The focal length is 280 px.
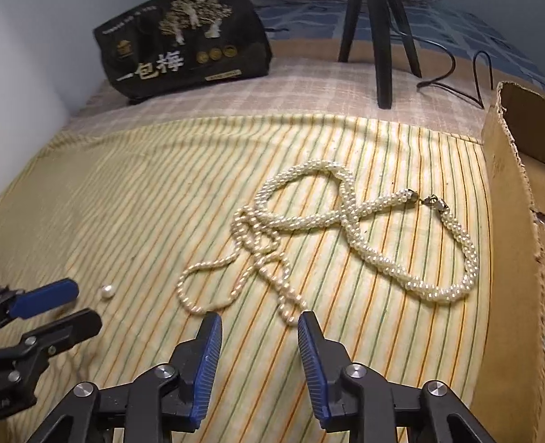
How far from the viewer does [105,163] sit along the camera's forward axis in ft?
0.877

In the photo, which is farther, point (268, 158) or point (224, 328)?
point (268, 158)

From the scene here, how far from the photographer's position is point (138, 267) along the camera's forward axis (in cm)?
17.5

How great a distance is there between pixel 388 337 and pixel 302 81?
11.20 inches

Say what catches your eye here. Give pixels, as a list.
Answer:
- shallow cardboard box (508,201)
- thin pearl strand (239,260)

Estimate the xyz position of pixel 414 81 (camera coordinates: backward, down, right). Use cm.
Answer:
(-27.3, -17.3, 17.2)

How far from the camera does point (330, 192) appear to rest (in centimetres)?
18.4

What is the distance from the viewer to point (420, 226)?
0.155 m

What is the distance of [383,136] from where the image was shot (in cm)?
20.0

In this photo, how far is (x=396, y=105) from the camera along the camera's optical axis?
243 millimetres

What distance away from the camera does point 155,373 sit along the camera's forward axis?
0.069 metres

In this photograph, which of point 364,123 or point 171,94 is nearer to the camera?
point 364,123

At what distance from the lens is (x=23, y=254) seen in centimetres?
21.3

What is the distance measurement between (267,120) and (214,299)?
0.167 meters

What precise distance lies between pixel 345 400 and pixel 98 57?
685 millimetres

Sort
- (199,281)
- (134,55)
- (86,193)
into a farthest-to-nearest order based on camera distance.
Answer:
(134,55)
(86,193)
(199,281)

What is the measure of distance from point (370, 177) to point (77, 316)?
0.685ft

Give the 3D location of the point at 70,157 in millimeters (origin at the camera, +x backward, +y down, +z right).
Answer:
(-301, -96, -277)
